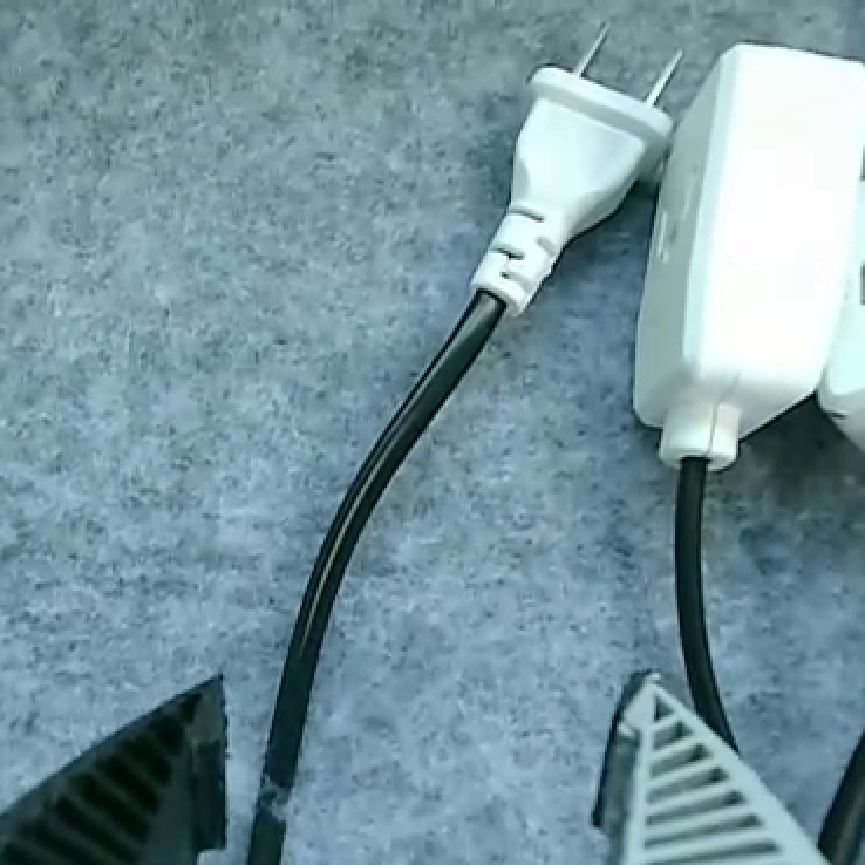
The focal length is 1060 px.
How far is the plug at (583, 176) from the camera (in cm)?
16.3
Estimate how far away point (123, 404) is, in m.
0.167
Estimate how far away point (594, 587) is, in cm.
15.4
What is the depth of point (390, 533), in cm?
15.8
